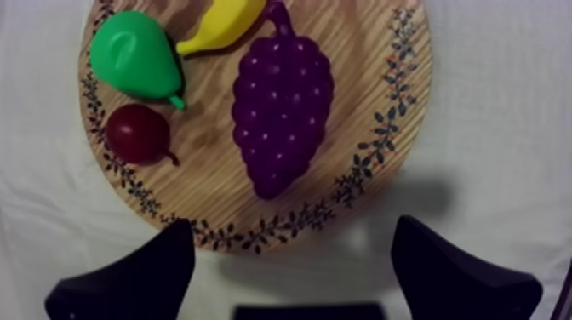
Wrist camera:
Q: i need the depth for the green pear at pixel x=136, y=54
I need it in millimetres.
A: 219 millimetres
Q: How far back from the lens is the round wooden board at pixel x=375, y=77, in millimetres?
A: 232 millimetres
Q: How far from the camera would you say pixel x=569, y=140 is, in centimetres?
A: 20.6 centimetres
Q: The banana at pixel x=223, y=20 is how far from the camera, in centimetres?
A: 22.5 centimetres
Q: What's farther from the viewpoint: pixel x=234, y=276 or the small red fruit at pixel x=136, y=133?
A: Pixel x=234, y=276
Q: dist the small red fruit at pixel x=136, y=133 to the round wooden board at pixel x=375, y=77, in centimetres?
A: 19.1 centimetres
